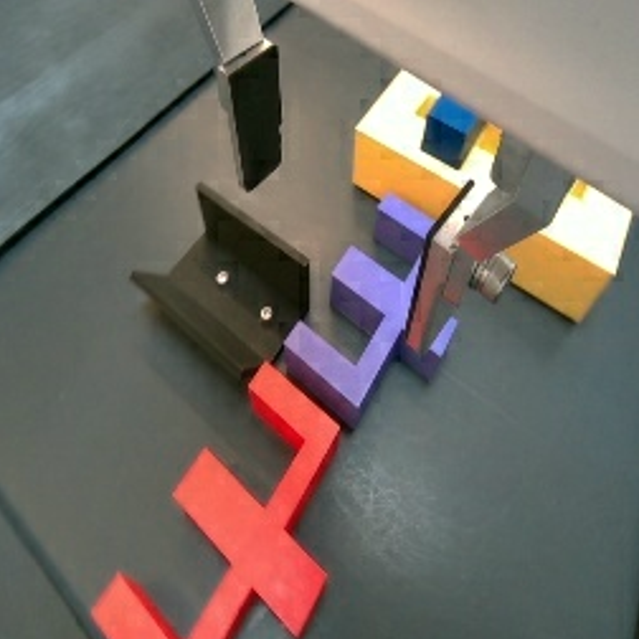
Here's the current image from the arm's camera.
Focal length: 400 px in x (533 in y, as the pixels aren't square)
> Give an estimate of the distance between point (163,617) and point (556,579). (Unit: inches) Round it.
10 inches
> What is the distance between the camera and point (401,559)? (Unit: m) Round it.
0.26 meters
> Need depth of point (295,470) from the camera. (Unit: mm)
257 millimeters
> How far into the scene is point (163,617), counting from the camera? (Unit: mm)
242 millimeters
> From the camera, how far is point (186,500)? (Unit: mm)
247 millimeters
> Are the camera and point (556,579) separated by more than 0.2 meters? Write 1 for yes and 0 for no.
1
